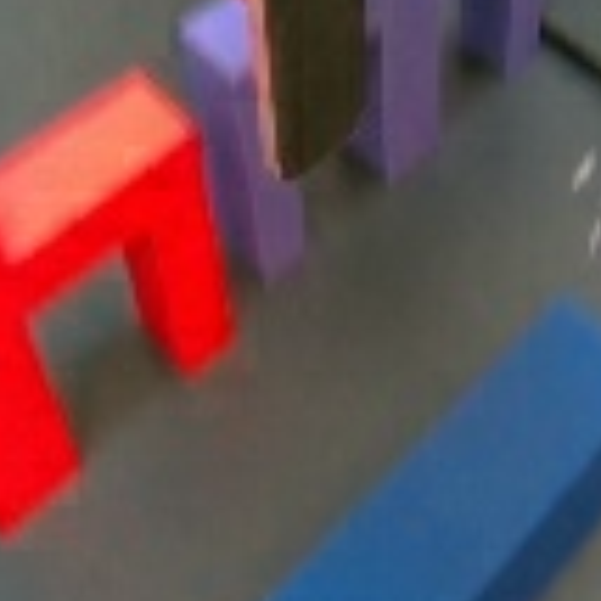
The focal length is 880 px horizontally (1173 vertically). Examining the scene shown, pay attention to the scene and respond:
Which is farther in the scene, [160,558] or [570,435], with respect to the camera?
[160,558]

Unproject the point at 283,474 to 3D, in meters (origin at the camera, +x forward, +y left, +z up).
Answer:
(0.284, 0.005, -0.042)

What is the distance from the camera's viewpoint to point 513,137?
1.196 ft

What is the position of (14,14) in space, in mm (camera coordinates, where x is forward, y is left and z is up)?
(350, 102, 77)

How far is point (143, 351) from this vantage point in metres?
0.321

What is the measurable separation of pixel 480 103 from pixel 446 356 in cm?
11.1

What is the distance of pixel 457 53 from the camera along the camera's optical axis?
0.400m

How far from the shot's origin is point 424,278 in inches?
12.83

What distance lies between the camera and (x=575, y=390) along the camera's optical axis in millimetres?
243

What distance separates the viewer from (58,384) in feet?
1.038

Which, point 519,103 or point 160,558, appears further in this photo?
point 519,103

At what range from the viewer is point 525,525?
221 mm

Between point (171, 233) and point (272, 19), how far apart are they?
0.146 metres

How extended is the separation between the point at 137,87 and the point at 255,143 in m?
0.040

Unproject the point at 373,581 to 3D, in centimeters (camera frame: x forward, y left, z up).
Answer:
(21.7, -1.8, -5.3)

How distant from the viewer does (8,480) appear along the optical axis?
27.6 centimetres

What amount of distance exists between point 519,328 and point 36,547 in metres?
0.169

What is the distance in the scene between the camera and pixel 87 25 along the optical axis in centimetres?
36.1

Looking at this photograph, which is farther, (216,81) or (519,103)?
(519,103)

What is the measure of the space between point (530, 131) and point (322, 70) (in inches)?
9.19

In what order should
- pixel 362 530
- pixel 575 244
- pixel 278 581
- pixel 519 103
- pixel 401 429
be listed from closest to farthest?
pixel 362 530 < pixel 278 581 < pixel 401 429 < pixel 575 244 < pixel 519 103

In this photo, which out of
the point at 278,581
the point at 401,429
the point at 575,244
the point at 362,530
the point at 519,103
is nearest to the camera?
the point at 362,530
